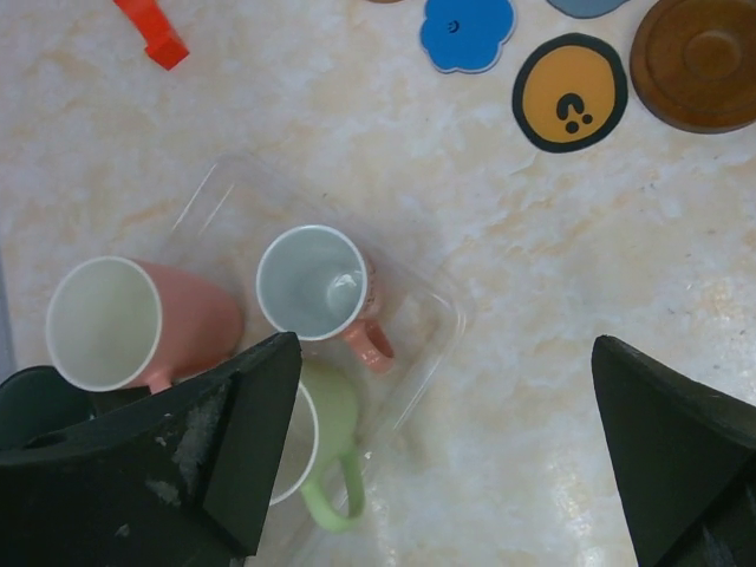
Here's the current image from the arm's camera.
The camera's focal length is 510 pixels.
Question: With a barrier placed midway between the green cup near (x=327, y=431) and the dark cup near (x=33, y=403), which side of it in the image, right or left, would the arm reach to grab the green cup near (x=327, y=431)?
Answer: right

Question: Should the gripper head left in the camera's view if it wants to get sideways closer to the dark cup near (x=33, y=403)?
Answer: yes

